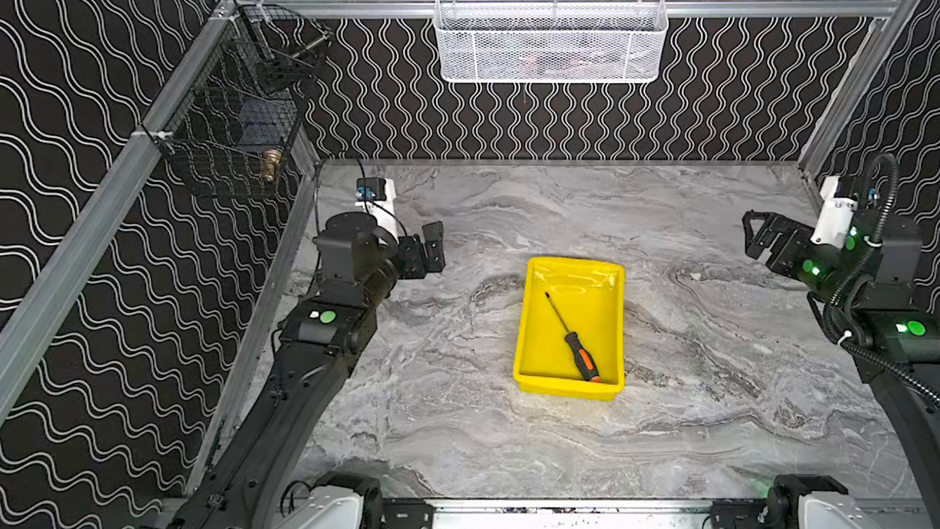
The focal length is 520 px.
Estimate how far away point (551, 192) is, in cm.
117.8
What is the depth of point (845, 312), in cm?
54.3
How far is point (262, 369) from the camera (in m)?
0.922
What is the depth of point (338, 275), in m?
0.577
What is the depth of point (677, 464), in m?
0.824
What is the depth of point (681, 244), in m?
1.091
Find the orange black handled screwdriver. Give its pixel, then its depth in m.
(585, 361), 0.895 m
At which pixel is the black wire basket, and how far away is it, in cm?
(232, 131), 95.4 cm
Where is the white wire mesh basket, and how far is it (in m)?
(572, 38), 0.616 m
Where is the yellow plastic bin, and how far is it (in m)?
(590, 297), 1.007 m
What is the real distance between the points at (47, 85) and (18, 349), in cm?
28.7
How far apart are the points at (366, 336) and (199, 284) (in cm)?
46.2
